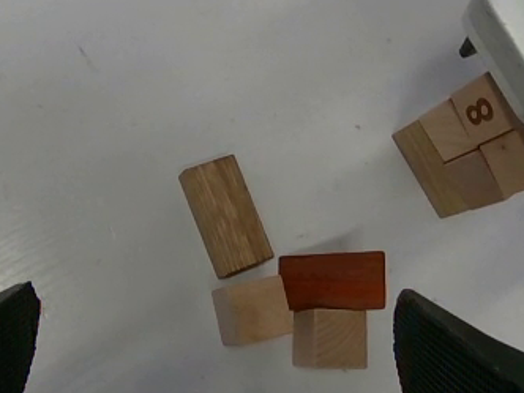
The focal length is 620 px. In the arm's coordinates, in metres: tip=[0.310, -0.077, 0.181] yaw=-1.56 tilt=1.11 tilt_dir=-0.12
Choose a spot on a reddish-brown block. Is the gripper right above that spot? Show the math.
Reddish-brown block: pixel (338, 280)
Where the gripper would land: (135, 329)
Error right in the picture ≈ 0.102 m
Error up in the picture ≈ 0.028 m
Picture right, in the arm's axes = (cos(yaw), sin(yaw)) = (cos(-1.56), sin(-1.56)) = (0.011, -1.000)
Picture up, in the arm's axes = (-sin(yaw), cos(yaw)) = (1.000, 0.011)
Move = error right × picture right + error up × picture up = 0.102 × (0.011, -1.000) + 0.028 × (1.000, 0.011) = (0.029, -0.102) m
New position = tip + move = (0.310, -0.077) + (0.029, -0.102) = (0.339, -0.179) m
Length of the move = √(0.029² + (-0.102)²) = 0.106 m
Lined up (within 0.02 m)? 0.106 ≥ 0.02, so no
